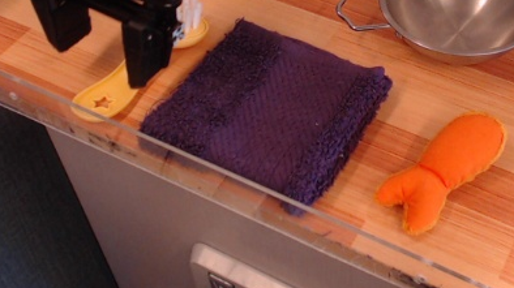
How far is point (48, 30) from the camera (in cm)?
44.6
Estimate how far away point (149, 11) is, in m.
0.41
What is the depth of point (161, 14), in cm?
41.0
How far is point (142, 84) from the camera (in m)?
0.43
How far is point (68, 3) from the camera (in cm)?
44.8
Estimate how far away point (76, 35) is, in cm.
46.4
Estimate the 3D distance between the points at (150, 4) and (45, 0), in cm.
6.5
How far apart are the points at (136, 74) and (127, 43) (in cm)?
2.2
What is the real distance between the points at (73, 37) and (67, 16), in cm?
1.7
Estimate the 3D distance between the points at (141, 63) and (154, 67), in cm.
2.3
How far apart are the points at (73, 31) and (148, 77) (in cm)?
6.5
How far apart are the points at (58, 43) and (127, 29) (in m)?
0.07
